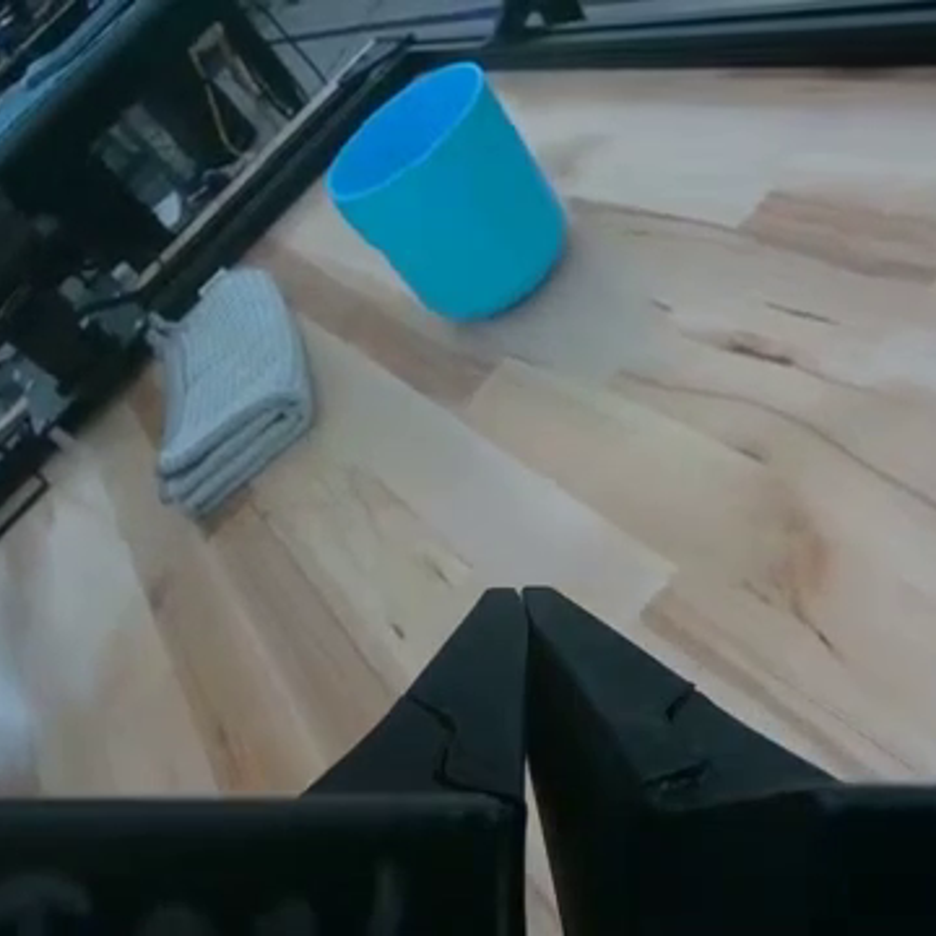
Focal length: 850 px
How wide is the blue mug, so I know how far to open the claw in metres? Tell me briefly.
0.079 m or so.
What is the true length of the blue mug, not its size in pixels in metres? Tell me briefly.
Maybe 0.117 m.
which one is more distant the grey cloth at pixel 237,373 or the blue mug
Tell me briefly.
The grey cloth, I'd say.
